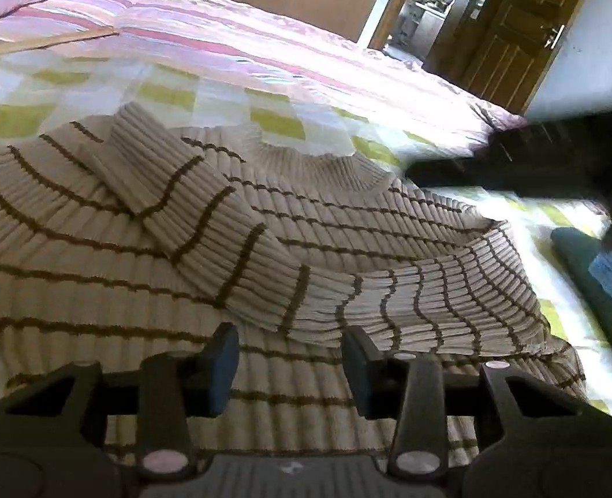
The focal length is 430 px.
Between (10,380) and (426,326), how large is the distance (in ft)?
0.701

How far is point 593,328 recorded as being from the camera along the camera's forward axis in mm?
367

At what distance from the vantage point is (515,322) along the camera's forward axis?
0.268 m

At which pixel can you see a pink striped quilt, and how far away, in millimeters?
[230,29], 741 millimeters

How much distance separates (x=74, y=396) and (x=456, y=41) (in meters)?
3.990

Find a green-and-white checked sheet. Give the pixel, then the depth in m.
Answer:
(16,110), 0.271 m

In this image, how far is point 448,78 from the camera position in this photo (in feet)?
10.876

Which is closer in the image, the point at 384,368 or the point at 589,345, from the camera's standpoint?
the point at 384,368

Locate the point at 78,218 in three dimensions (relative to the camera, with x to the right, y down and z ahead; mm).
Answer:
(-118, -15, 202)

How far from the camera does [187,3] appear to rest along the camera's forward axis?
836mm

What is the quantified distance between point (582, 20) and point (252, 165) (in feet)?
9.114

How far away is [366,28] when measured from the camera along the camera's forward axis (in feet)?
7.289

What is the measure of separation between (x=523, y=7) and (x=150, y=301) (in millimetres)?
3175

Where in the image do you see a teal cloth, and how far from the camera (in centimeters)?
(605, 295), 37.8 centimeters

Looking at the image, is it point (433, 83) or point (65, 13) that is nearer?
point (65, 13)

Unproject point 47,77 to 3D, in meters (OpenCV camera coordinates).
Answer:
(-0.247, -0.163, 0.336)

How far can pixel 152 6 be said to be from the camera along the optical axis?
2.326 feet

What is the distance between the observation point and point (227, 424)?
16.4 cm

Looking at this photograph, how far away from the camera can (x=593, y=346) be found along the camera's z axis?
344mm

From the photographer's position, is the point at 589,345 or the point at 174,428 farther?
the point at 589,345
